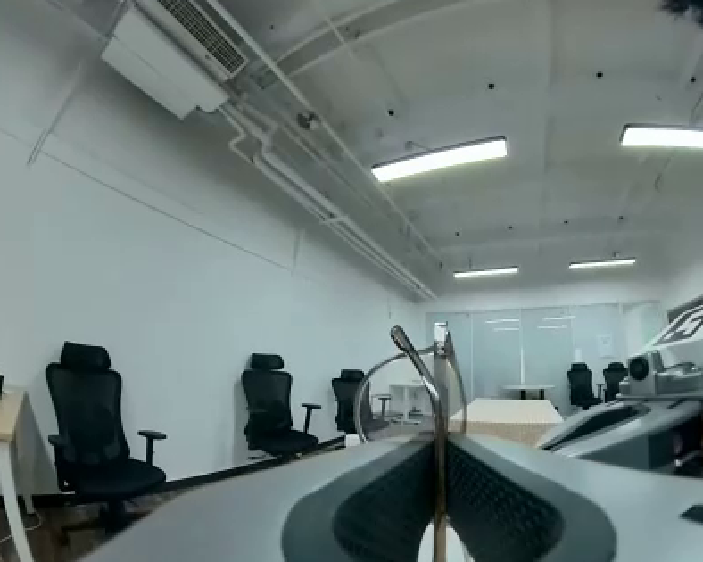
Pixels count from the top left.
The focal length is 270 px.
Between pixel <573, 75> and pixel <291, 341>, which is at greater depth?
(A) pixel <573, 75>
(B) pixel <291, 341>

B

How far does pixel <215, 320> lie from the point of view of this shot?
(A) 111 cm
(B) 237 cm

B

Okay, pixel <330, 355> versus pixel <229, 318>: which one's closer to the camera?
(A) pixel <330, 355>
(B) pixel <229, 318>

B

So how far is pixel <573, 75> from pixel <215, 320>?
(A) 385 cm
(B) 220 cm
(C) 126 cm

A

